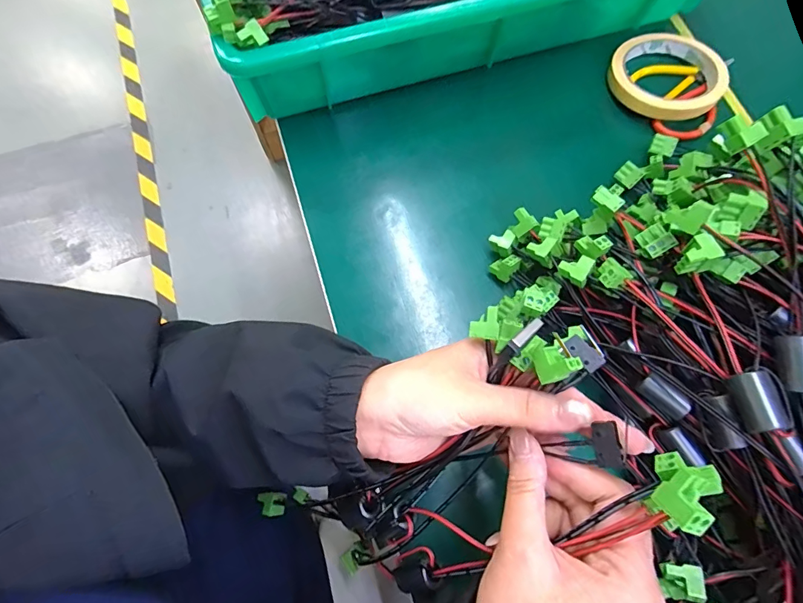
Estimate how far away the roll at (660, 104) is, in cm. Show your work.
Endpoints: (606, 77), (729, 77)
Real span ≈ 11.0 cm
Apparent span = 729 − 606 = 123 px
Focal length ≈ 420 px
Depth = focal length × real span / apparent span = 420 × 11.0 / 123 = 37.6 cm
